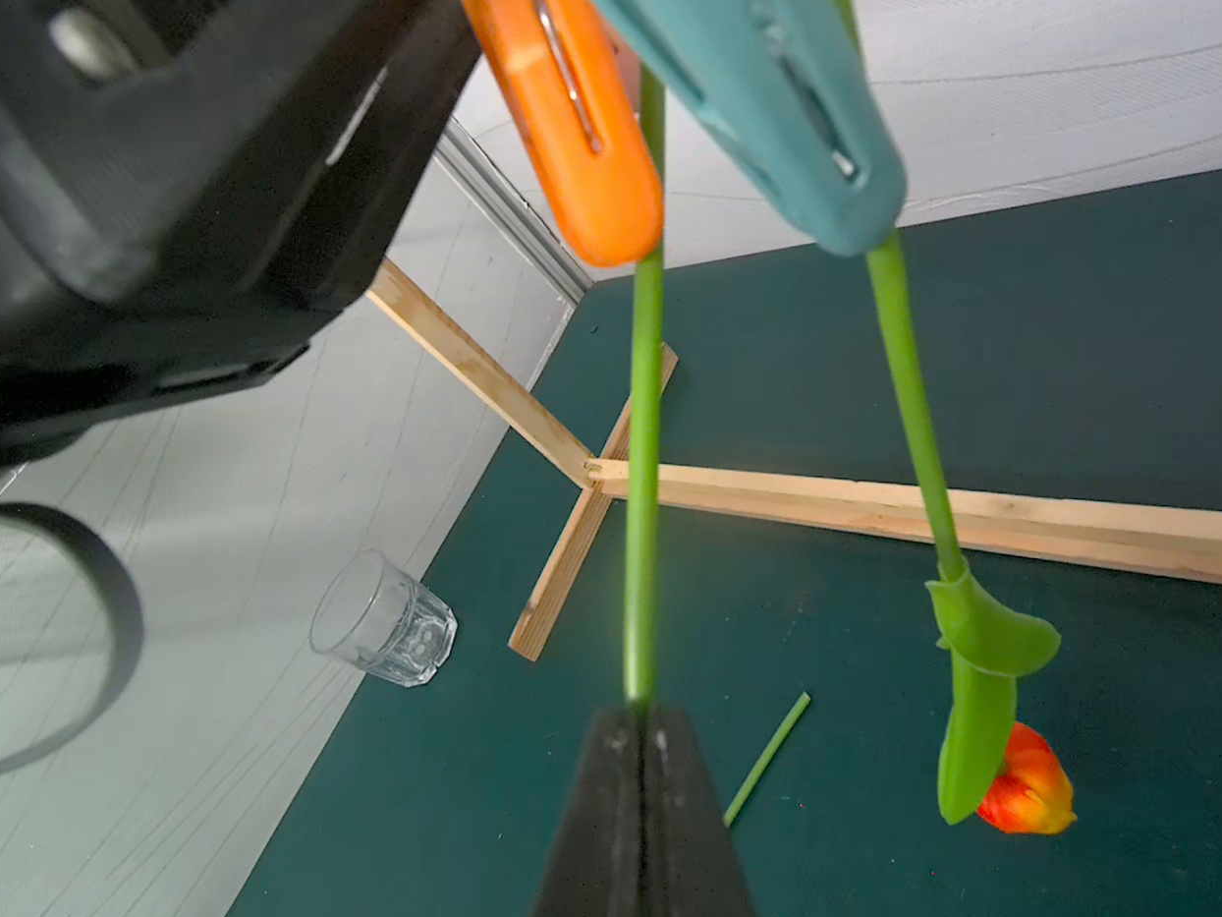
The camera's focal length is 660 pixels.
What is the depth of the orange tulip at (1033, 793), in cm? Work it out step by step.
Physical size ≈ 3.2 cm
Opposite edges: (1017, 833), (1052, 752)
Size in the image = √((1052 − 1017)² + (833 − 752)²) = 88 px
Distance from the camera = focal length × physical size ÷ size in the image = 660 × 3.2 ÷ 88 = 24.0 cm
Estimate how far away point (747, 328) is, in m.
0.60
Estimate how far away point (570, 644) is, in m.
0.48
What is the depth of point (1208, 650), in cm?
27.2
